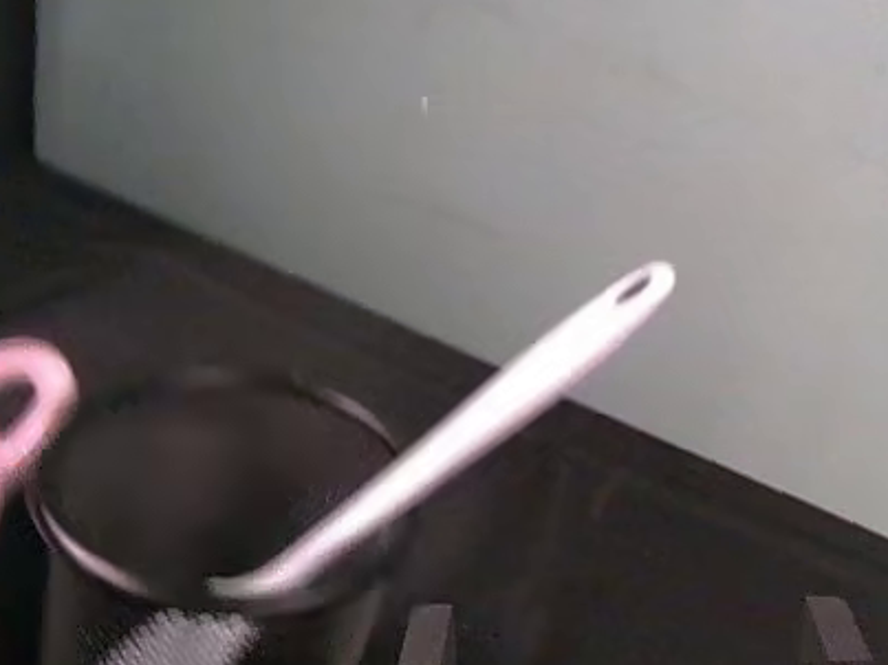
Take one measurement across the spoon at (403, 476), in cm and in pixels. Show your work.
Real size ≈ 12.5 cm
Endpoints: (235, 602), (675, 276)
Size in pixels = sqrt((675 - 235)^2 + (602 - 276)^2) = 548 px
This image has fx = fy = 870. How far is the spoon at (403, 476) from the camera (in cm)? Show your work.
Distance = focal length * real size / size in pixels = 870 * 12.5 / 548 = 19.8 cm
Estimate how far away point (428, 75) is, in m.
0.77
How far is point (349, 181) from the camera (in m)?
0.83
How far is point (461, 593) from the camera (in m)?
0.35
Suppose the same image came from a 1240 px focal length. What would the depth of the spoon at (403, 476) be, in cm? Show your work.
Distance = focal length * real size / size in pixels = 1240 * 12.5 / 548 = 28.3 cm
